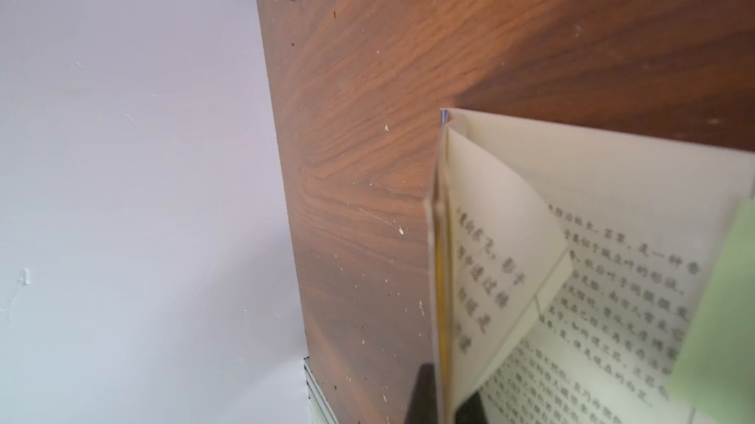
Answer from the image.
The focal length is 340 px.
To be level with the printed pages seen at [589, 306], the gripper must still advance 0.9 inches.
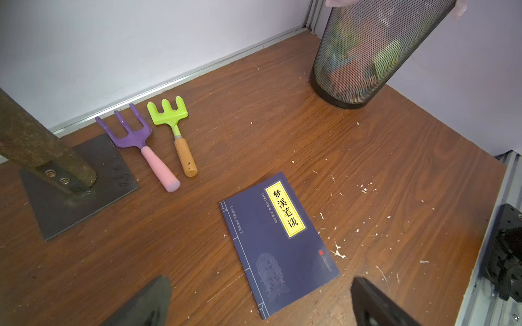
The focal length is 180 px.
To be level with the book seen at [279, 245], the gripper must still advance 6.4 inches.
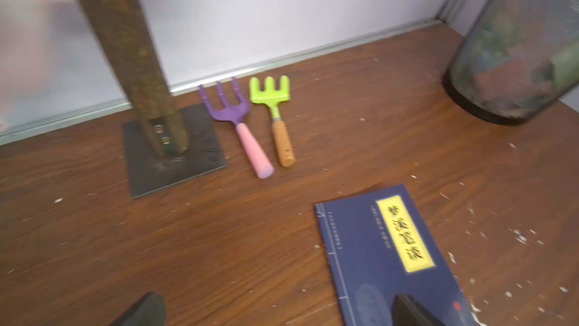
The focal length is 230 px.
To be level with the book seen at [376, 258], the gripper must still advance 6.0 inches.
